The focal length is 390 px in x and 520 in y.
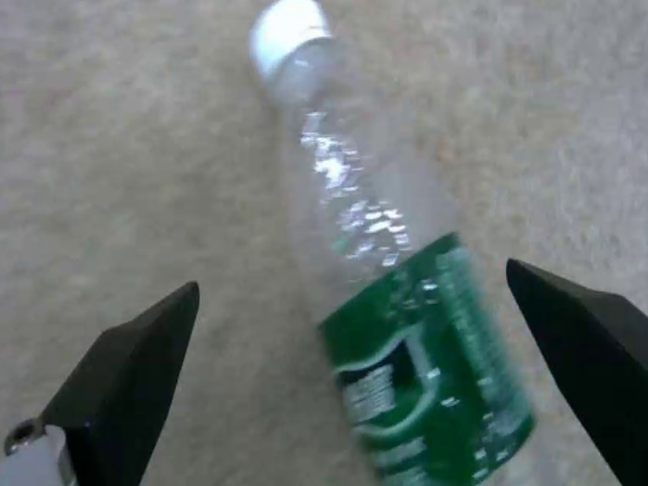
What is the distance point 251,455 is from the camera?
0.154 meters

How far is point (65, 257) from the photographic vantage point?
0.500 ft

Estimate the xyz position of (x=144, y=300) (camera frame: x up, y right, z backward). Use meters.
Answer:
(-0.017, -0.072, -0.156)

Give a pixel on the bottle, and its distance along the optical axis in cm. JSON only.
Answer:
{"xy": [409, 352], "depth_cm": 11.8}

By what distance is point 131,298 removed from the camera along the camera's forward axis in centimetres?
15.5

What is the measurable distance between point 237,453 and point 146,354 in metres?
0.074

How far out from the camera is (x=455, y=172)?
19.7 cm

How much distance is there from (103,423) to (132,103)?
0.410 ft

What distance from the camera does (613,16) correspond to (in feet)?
0.789

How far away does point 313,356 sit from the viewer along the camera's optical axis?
166mm

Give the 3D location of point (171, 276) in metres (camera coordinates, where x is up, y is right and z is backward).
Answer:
(-0.010, -0.063, -0.159)

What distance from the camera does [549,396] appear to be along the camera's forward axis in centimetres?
18.4

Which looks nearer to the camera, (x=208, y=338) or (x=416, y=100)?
(x=208, y=338)

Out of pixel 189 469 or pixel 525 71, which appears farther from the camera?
pixel 525 71

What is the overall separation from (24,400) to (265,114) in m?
0.127

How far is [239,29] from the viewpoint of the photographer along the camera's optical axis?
0.609ft

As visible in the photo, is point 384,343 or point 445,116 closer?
point 384,343

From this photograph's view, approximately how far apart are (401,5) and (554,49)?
9.5 centimetres
